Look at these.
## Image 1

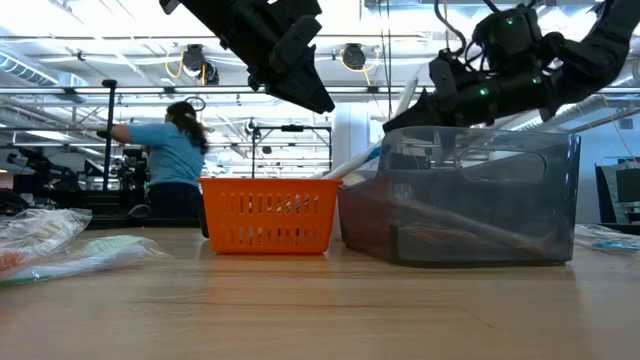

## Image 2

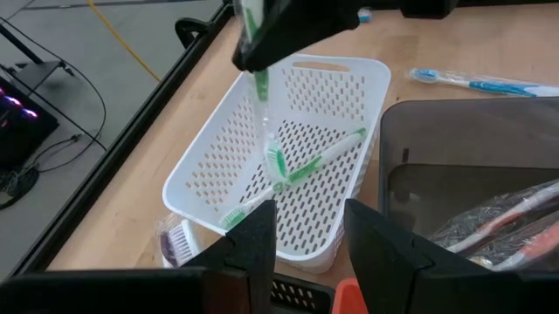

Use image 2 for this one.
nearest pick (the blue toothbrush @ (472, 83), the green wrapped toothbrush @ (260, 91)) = The green wrapped toothbrush.
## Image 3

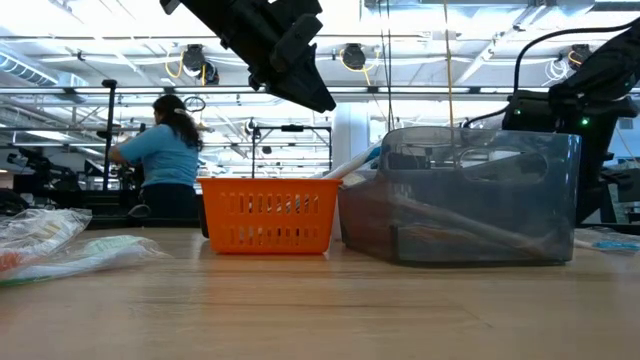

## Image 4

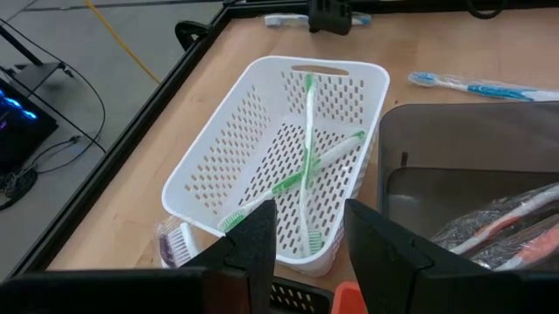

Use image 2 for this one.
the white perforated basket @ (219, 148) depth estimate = 28.3 cm.
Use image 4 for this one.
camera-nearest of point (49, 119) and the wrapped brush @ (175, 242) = The wrapped brush @ (175, 242).
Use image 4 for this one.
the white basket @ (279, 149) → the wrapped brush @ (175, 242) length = 16.9 cm.
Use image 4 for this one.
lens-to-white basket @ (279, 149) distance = 33.1 cm.
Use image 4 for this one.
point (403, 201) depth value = 26.5 cm.
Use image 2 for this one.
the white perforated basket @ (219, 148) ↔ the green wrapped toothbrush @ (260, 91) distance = 10.7 cm.
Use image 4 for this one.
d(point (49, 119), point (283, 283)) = 247.5 cm.
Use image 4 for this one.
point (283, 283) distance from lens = 20.1 cm.
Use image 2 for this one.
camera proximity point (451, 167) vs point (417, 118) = Point (417, 118).
